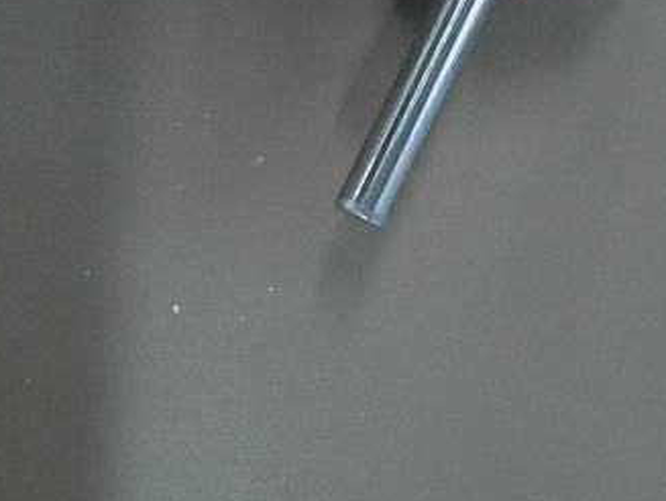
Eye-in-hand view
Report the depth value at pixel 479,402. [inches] I'd say 14.7in.
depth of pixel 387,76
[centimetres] Close to 35.6cm.
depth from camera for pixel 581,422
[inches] The depth is 14.9in.
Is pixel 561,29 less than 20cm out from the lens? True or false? false
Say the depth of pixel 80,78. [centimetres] I'd estimate 34.7cm.
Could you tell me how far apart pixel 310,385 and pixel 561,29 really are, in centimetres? About 16.6cm.
